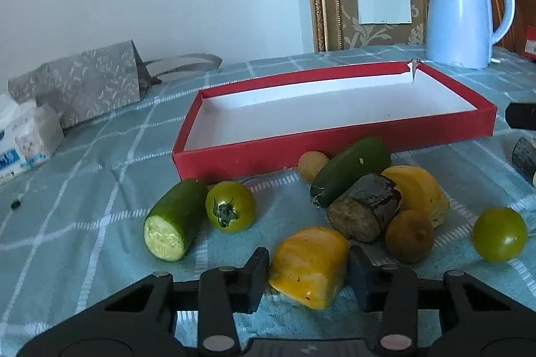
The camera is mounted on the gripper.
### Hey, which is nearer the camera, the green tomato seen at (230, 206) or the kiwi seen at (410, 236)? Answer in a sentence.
Weighing the green tomato seen at (230, 206) against the kiwi seen at (410, 236) for camera distance, the nearer is the kiwi.

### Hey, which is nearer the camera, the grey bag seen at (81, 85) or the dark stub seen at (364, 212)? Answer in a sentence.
Weighing the grey bag seen at (81, 85) against the dark stub seen at (364, 212) for camera distance, the nearer is the dark stub.

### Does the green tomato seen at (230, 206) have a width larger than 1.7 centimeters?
yes

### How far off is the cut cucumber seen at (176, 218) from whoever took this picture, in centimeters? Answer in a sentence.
The z-distance from the camera to the cut cucumber seen at (176, 218) is 17.3 centimeters.

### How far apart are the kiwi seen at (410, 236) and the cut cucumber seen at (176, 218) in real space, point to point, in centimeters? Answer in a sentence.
The cut cucumber seen at (176, 218) lies at a distance from the kiwi seen at (410, 236) of about 13.8 centimeters.

